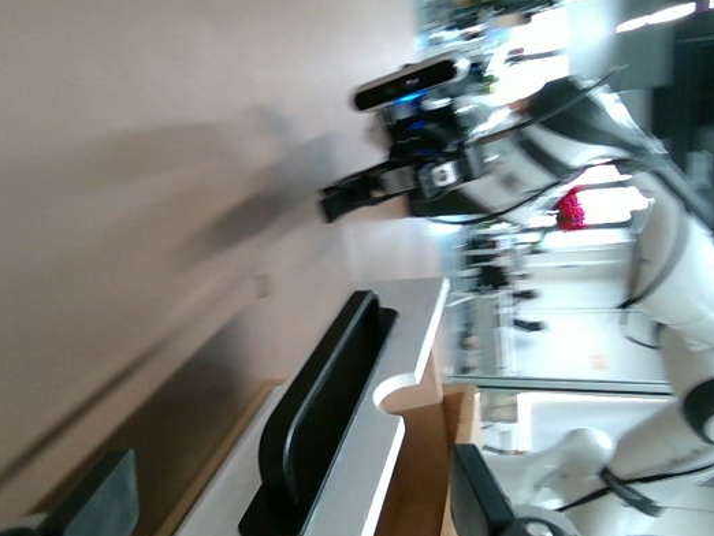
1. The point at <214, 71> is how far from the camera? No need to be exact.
About 46 cm.
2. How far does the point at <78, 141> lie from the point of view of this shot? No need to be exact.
About 31 cm.
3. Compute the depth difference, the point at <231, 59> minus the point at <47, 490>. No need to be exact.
About 21 cm.
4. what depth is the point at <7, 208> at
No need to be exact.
About 27 cm.
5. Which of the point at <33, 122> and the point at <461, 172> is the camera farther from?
The point at <461, 172>.
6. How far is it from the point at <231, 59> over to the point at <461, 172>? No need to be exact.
About 25 cm.
